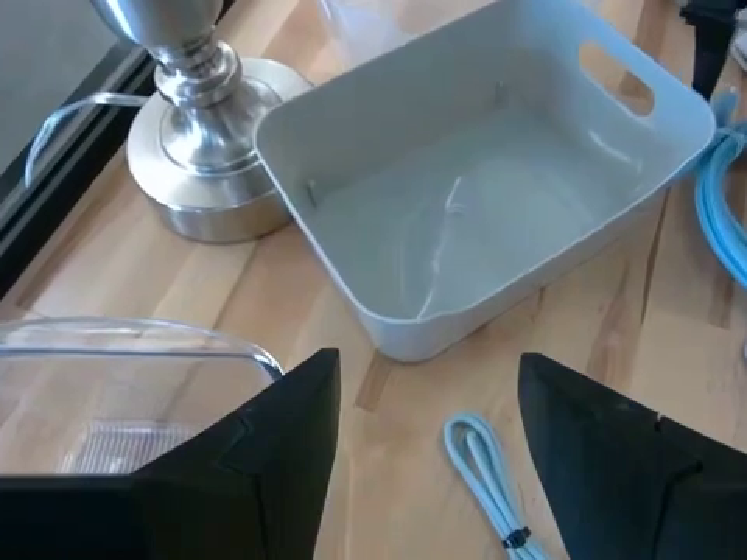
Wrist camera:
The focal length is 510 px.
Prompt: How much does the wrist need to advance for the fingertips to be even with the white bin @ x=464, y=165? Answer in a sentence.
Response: The fingertips would come level with the white bin @ x=464, y=165 after a forward move of 237 mm.

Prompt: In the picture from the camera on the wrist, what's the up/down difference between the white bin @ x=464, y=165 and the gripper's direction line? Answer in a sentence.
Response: According to the wrist camera, the white bin @ x=464, y=165 sits relative to the claw's center line at 16 mm up.

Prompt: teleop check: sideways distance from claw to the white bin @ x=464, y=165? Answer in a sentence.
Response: The arm's lateral step to align the jaws with the white bin @ x=464, y=165 is 41 mm right.

